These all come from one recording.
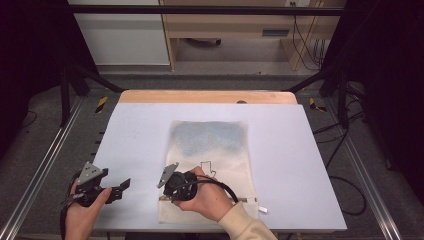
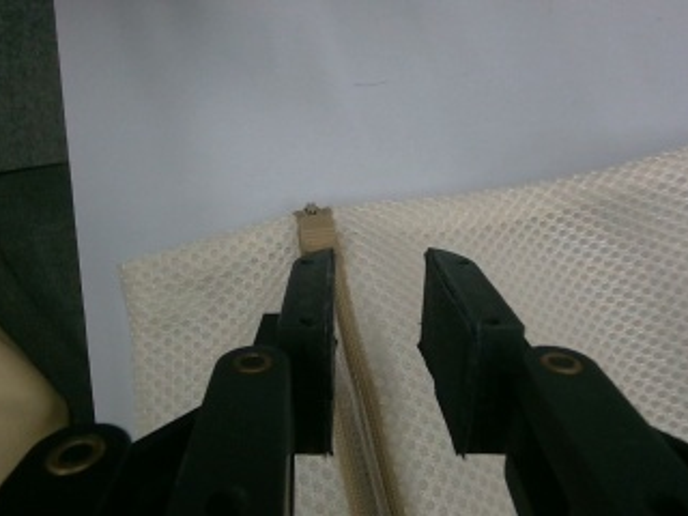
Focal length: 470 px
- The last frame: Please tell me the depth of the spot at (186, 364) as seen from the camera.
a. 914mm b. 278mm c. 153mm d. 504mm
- c
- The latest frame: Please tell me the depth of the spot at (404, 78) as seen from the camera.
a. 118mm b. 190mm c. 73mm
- b
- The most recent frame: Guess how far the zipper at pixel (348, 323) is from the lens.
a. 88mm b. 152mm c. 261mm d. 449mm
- b
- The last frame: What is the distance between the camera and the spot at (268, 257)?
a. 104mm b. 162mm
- b
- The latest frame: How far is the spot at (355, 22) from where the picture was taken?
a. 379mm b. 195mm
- b
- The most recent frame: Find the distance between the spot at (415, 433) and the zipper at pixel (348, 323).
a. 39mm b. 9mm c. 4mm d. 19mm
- a
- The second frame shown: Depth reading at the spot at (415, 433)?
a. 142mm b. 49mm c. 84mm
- a
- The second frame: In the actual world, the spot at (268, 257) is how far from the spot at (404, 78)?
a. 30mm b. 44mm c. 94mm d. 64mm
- c
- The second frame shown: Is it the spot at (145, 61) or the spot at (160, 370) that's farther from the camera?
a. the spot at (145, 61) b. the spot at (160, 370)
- a
